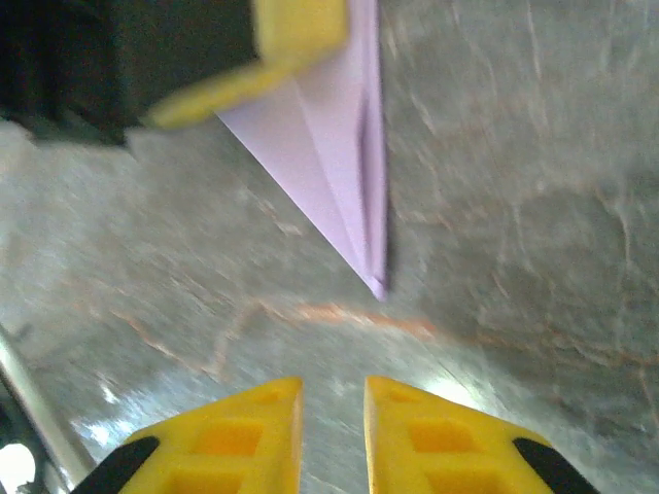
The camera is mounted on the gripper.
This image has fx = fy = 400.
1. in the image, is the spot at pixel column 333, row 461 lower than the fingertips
yes
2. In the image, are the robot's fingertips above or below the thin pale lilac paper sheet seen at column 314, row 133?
below
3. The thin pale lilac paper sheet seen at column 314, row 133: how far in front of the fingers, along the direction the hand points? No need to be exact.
0.07 m
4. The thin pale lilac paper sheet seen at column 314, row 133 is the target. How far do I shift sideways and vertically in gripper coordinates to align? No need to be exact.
left by 0.01 m, up by 0.05 m
